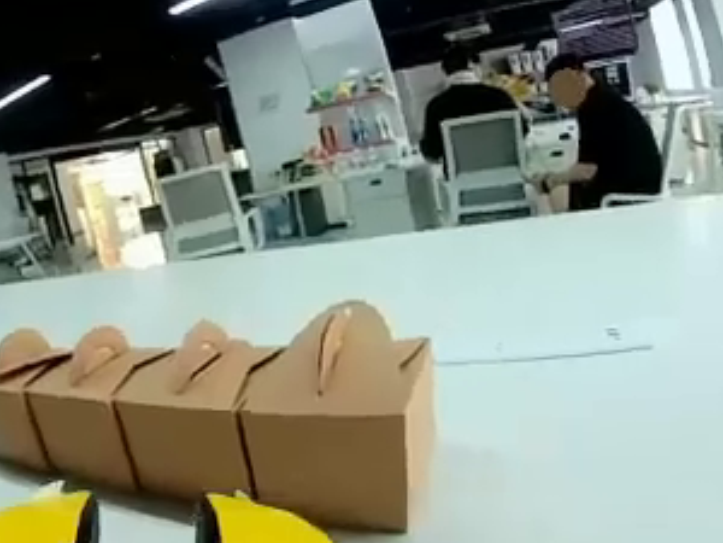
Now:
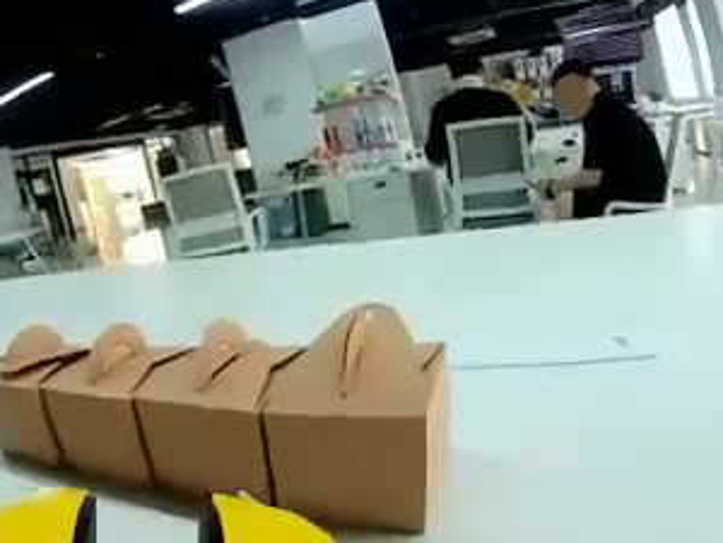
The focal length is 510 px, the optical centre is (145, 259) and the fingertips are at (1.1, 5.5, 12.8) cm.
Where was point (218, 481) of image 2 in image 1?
[206, 481]
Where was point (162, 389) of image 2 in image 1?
[142, 391]
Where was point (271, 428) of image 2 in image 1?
[249, 428]
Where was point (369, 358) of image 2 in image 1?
[346, 356]
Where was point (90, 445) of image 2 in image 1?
[74, 447]
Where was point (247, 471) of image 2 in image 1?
[228, 471]
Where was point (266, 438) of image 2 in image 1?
[244, 437]
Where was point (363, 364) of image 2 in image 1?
[340, 362]
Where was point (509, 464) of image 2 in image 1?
[501, 458]
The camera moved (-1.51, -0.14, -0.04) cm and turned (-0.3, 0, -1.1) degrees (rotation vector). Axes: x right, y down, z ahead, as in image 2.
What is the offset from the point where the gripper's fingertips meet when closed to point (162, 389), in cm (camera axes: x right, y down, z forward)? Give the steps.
Same point in image 1: (142, 391)
Lens distortion: small
Without the rotation = (142, 391) rotated by (0.3, 0, 1.1) degrees = (139, 388)
Disparity in x = 139 - 162 = -23 px
Pixels from centre = 139 - 145 = -6 px
Depth = (focal length · move right - pixels from centre · move ahead) / disparity = (510 · (-1.51) - (-6) · (-0.04)) / (-23) = (-770.1 - 0.24) / (-23) = -770.34 / (-23) = 33.5 cm
Right of the camera ≈ 1.1 cm
Down from the camera ≈ 8.7 cm
From the fingertips = (right, down, depth) - fingertips = (1.1, 8.7, 33.5) - (1.1, 5.5, 12.8) = (0.0, 3.2, 20.7) cm
Would closing now pinch that exact spot? no
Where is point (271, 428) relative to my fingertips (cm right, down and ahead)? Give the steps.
Same point in image 1: (249, 428)
Lens distortion: too large to triangulate
Depth ≈ 27.1 cm
Right of the camera ≈ 7.1 cm
Down from the camera ≈ 9.5 cm
From the fingertips = (right, down, depth) - fingertips = (7.1, 9.5, 27.1) - (1.1, 5.5, 12.8) = (6.0, 4.0, 14.3) cm
Would closing now pinch that exact spot? no
